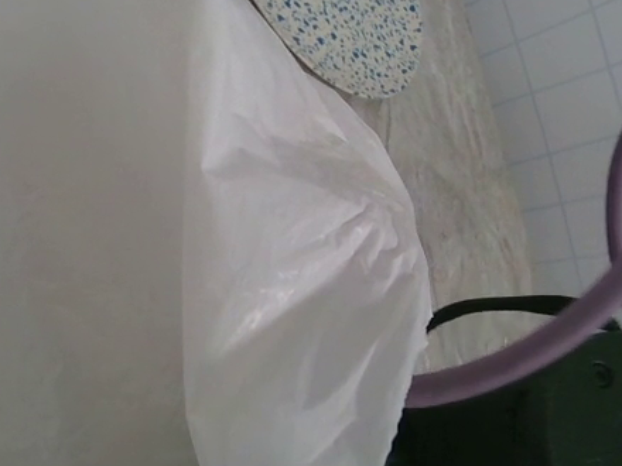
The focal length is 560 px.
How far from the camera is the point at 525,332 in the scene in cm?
61.7

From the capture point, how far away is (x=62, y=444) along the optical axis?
0.794 feet

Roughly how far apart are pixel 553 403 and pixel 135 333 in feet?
0.669

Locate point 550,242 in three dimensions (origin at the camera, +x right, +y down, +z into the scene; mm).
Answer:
(304, 12, 725)

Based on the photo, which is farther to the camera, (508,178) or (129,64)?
(508,178)

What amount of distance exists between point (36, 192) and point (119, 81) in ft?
0.273

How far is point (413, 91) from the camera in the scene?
0.543 meters

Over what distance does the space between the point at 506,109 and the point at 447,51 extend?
160 millimetres

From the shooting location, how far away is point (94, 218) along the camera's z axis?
275mm

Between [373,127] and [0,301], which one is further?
[373,127]

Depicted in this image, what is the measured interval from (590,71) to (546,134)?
85 mm

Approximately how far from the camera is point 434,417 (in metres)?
0.171

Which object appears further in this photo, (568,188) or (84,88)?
(568,188)

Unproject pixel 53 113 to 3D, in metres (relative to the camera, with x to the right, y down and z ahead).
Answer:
(-0.129, -0.060, 0.269)

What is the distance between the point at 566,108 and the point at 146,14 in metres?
0.545

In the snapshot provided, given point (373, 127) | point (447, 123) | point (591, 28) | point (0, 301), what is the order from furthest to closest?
point (591, 28), point (447, 123), point (373, 127), point (0, 301)

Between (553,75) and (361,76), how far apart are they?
340 mm

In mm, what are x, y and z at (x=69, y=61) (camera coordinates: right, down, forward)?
(-126, -90, 281)

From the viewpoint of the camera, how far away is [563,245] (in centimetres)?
71.6

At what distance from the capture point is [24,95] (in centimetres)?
25.9

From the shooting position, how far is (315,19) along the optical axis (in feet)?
1.442

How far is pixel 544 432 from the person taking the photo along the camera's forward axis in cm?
13.5

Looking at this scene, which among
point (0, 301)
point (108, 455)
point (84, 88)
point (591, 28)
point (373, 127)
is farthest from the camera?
point (591, 28)
